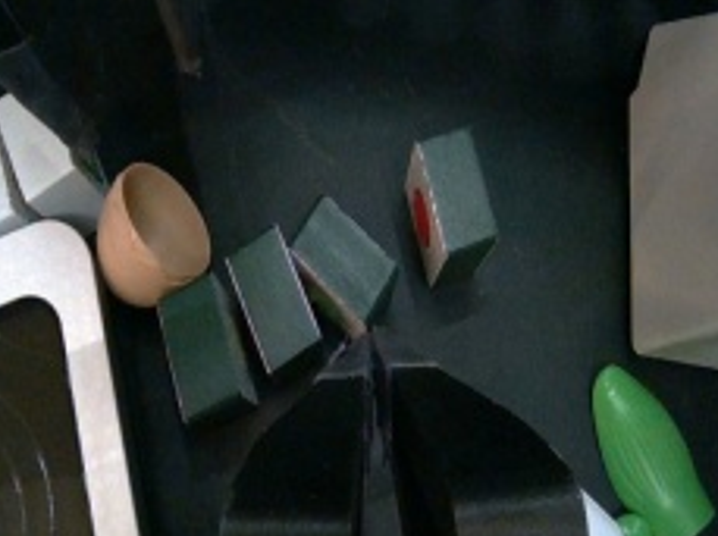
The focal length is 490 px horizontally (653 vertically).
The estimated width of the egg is 0.042 m.
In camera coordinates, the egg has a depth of 0.187 m.
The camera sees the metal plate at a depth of 0.170 m.
